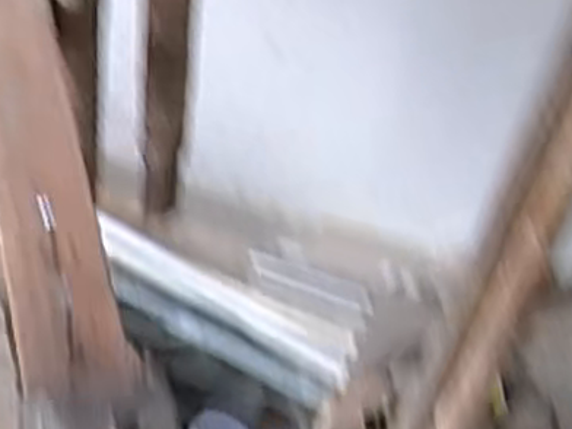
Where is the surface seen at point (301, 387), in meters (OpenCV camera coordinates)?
(0.022, 0.256, 1.550)

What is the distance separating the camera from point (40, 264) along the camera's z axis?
58.5 cm

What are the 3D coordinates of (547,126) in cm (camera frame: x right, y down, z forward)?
(25.2, -8.5, 100.4)

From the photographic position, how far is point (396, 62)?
154.4cm

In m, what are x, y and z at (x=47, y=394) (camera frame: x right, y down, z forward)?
(-0.124, 0.094, 0.539)

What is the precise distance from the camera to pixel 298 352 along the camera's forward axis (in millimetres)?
1580

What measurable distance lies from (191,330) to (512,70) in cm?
61.8

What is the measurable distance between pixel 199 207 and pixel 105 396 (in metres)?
1.178

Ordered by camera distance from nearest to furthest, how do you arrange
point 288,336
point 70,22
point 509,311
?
point 70,22 < point 509,311 < point 288,336

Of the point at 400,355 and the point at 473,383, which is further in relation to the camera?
the point at 400,355

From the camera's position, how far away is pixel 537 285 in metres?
1.089

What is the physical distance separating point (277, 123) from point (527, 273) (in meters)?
0.649

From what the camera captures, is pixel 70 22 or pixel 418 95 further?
pixel 418 95

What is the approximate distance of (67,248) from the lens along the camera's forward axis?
1.951ft

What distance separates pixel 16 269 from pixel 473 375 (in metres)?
0.684

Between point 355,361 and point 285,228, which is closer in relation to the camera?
point 355,361

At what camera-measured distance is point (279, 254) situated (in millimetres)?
1700

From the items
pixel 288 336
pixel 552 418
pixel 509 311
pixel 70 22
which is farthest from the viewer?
pixel 288 336

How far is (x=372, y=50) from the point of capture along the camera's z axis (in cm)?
154.0

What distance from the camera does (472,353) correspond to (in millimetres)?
1135

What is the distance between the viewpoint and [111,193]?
1.737m

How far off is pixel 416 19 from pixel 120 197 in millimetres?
588

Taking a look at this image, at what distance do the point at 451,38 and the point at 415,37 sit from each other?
0.053m
